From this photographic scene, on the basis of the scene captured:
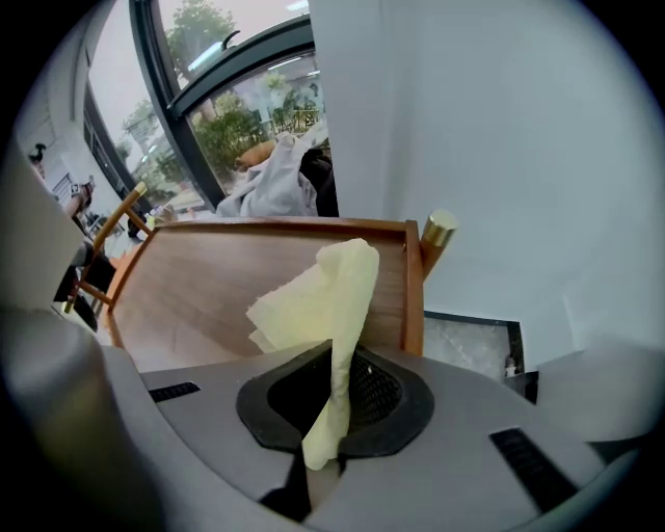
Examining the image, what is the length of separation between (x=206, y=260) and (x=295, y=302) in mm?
172

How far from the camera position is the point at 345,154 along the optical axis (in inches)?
9.55

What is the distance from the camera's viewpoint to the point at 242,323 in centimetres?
13.0

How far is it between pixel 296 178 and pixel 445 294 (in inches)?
24.82

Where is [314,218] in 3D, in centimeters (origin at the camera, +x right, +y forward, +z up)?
(-2.9, 17.7, 5.4)

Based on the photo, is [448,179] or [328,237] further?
[448,179]

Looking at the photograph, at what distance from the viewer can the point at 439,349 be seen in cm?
62.0

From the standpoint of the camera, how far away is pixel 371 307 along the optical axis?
124 millimetres

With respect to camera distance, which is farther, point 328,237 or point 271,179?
point 271,179

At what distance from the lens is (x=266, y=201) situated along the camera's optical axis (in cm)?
35.9

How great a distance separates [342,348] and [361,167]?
0.941ft

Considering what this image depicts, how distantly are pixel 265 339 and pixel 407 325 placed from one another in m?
0.12

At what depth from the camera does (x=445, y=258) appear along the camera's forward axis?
392 mm

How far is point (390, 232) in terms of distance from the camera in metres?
0.15

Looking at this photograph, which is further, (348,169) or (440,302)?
(440,302)

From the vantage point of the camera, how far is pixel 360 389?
8.3 centimetres

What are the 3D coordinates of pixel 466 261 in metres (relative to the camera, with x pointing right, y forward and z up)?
(0.359, 0.375, 0.010)
